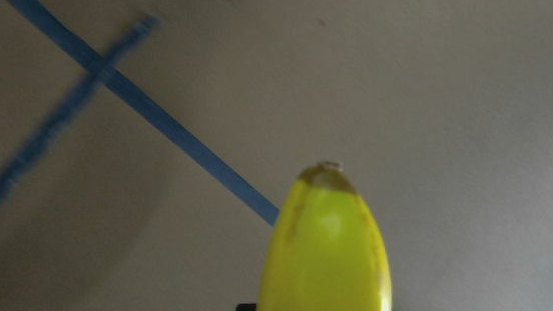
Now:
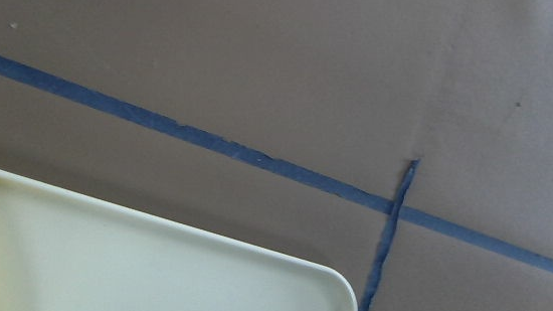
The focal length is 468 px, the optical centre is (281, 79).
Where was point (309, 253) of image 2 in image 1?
out of view
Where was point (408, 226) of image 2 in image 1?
[113, 100]
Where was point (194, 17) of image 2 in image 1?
out of view
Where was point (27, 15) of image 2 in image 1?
out of view
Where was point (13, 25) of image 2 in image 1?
out of view
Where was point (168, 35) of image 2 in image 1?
out of view
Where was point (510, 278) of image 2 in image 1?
[236, 228]
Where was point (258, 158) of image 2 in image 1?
out of view
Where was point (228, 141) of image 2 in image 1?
out of view
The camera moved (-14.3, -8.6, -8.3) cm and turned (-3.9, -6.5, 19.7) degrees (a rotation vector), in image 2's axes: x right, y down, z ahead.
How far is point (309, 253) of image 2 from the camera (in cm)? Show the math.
Match in image 1: out of view, so can't triangulate
Estimated depth ≈ 30.7 cm
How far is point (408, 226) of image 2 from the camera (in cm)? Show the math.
Match in image 1: (113, 100)
Lens distortion: small
Corrected for the turn = (113, 100) rotated by (3.9, 6.5, -19.7) degrees = (181, 113)
Parallax in x = 181 - 408 = -227 px
Pixels from centre = 181 - 281 = -100 px
Depth = (focal length × move right - pixels from centre × move ahead) / parallax = (468 × (-14.3) - (-100) × (-8.3)) / (-227) = (-6692.4 - 830) / (-227) = -7522.4 / (-227) = 33.1 cm
